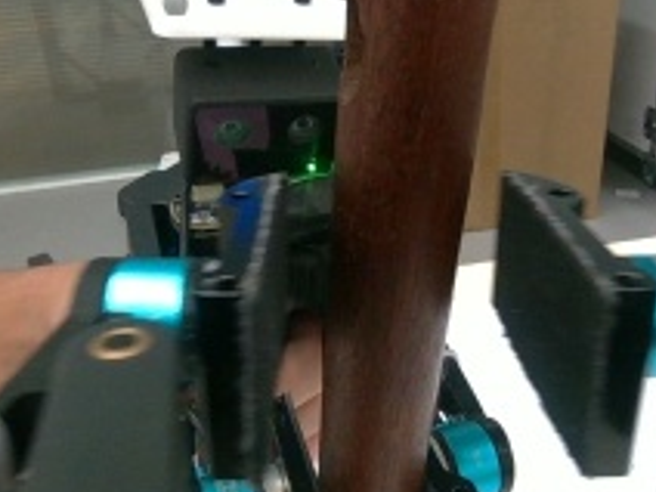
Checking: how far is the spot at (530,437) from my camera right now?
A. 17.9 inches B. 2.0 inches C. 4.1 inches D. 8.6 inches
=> A. 17.9 inches
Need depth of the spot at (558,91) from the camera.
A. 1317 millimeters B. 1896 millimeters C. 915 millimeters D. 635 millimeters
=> B. 1896 millimeters
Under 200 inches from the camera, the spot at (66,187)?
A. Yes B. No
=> A. Yes
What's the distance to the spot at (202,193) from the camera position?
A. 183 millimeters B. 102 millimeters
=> A. 183 millimeters
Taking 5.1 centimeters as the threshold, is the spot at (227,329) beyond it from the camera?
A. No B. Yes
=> B. Yes
